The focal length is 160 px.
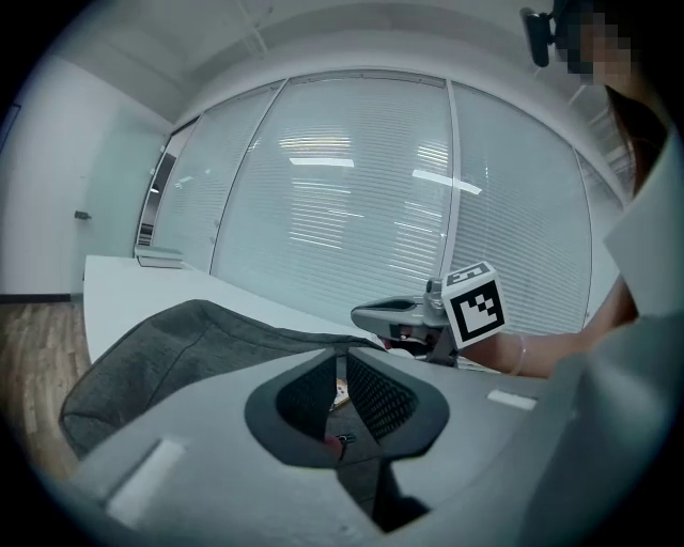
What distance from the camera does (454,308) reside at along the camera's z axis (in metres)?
0.136

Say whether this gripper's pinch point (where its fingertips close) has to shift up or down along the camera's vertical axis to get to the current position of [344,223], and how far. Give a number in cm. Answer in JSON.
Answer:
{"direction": "up", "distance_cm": 24.5}

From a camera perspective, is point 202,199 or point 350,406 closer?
point 350,406

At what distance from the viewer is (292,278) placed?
673 millimetres

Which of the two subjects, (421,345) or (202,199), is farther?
(202,199)

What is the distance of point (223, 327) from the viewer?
0.796ft

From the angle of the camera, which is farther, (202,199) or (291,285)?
(202,199)

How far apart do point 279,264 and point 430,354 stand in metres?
0.658

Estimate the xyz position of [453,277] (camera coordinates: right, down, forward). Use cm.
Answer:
(13.7, 0.8, 17.6)

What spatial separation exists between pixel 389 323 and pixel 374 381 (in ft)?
0.385

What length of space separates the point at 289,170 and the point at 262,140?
1.133 ft

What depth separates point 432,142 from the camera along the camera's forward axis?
0.572 m

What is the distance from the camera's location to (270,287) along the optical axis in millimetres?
691

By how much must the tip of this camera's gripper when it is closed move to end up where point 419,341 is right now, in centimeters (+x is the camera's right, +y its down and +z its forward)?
(8.5, 3.2, 6.5)

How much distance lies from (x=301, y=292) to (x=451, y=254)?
61.2 centimetres

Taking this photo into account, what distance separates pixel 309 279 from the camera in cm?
66.0

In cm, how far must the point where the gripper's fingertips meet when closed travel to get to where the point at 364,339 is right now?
26.5

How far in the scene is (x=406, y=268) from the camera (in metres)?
0.592

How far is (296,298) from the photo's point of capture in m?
0.668

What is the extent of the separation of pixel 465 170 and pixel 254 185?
1.016 meters

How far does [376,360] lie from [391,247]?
0.564 metres

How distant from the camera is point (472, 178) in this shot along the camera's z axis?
0.537 m

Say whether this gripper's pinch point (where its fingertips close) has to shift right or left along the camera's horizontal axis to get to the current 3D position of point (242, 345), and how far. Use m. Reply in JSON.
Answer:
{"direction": "left", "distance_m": 0.179}

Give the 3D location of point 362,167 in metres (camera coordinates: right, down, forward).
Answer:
(0.090, -0.452, 0.628)

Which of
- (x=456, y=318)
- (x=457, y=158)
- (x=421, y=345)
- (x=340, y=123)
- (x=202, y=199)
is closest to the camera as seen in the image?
(x=456, y=318)

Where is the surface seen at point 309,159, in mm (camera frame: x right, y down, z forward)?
(-156, -532, 674)

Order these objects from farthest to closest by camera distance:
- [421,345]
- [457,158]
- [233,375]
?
[457,158] → [421,345] → [233,375]
